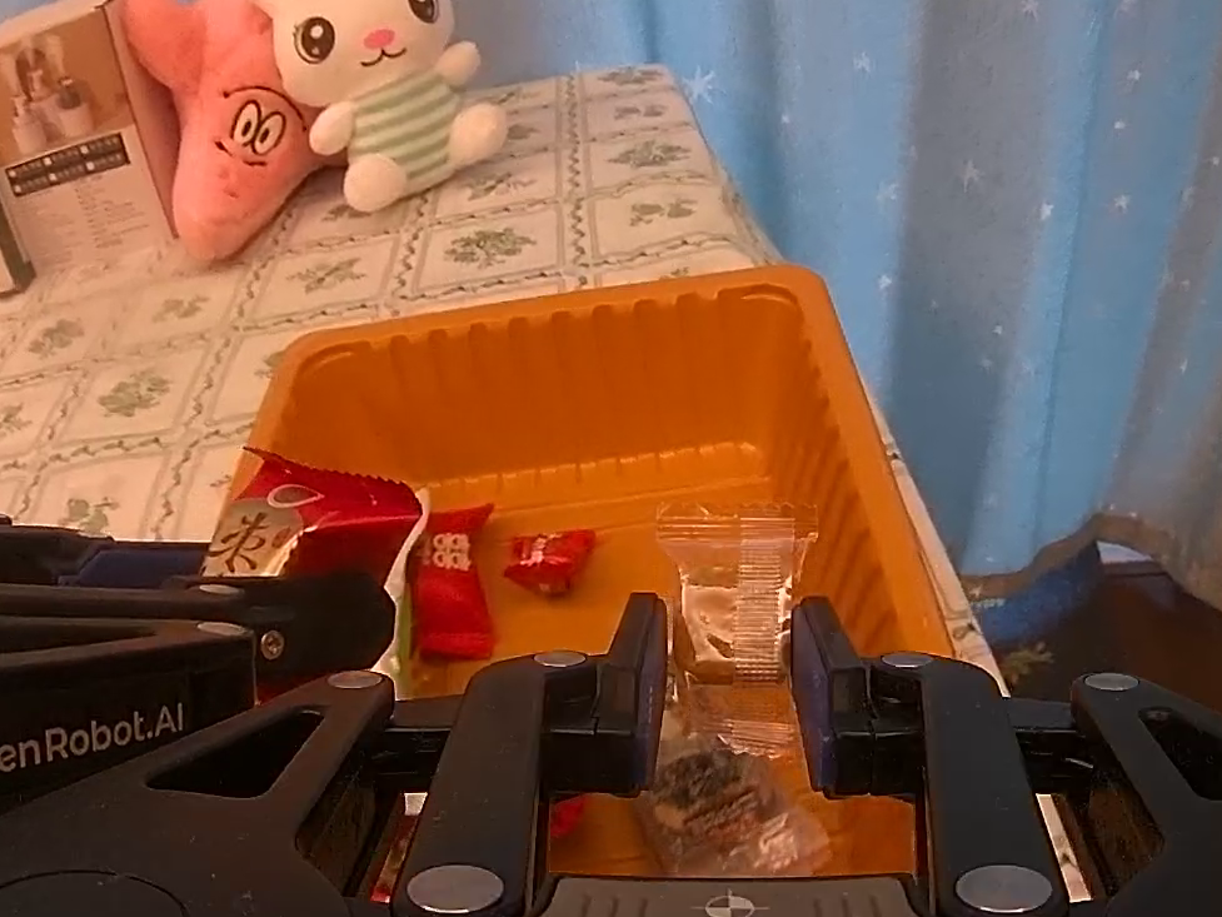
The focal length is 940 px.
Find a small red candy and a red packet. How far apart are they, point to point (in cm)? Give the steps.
Small red candy: at (549, 561), depth ≈ 31.0 cm
Red packet: at (448, 583), depth ≈ 30.1 cm
Difference across the image ≈ 3.4 cm
Depth difference = 31.0 − 30.1 = 0.9 cm
Distance = √(difference across the image² + depth difference²) = √(3.4² + 0.9²) = 3.5 cm
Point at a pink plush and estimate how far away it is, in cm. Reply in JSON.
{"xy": [234, 131], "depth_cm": 54.2}
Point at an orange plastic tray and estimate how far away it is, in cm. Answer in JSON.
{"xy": [544, 345], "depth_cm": 35.3}
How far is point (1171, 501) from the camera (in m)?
1.120
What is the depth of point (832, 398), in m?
0.298
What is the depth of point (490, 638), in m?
0.306
